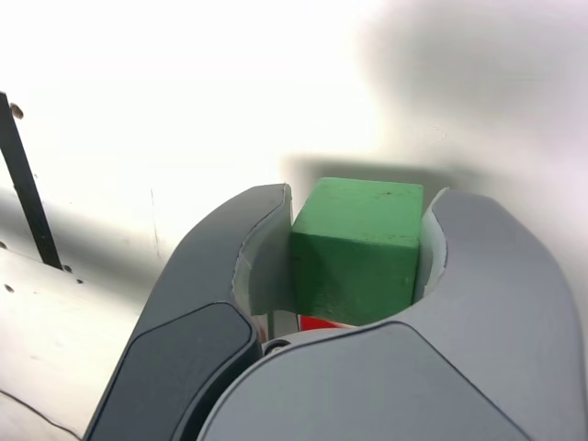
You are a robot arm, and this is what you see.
> Check which of the spot at pixel (320, 196) and the spot at pixel (289, 151) is farther from the camera.
(A) the spot at pixel (320, 196)
(B) the spot at pixel (289, 151)
(B)
> Depth-wise, the spot at pixel (363, 131) or the spot at pixel (117, 312): which comes first?
(A) the spot at pixel (117, 312)
(B) the spot at pixel (363, 131)
(B)
> Let me know how far beyond the spot at pixel (130, 348) the spot at pixel (368, 52) sits along the viewing direction.
(A) 14.8 cm
(B) 3.6 cm
(C) 7.4 cm
(C)
> So how far away from us is the spot at pixel (328, 162) in this picture?
(A) 17.5 cm
(B) 48.0 cm
(C) 24.5 cm
(D) 34.3 cm
(A)
